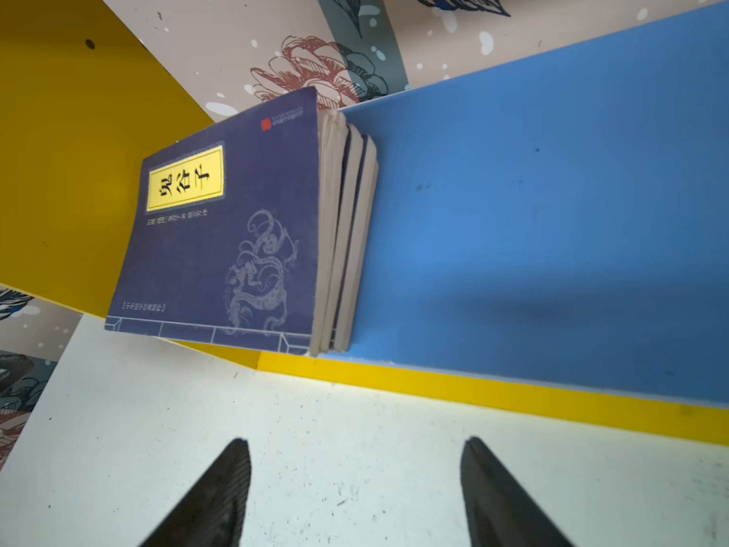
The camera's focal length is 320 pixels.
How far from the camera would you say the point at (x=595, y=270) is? approx. 0.152m
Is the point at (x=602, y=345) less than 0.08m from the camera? no
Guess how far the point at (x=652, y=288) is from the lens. approx. 0.140m
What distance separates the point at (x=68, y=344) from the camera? approx. 0.583m
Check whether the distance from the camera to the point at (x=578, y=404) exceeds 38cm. no
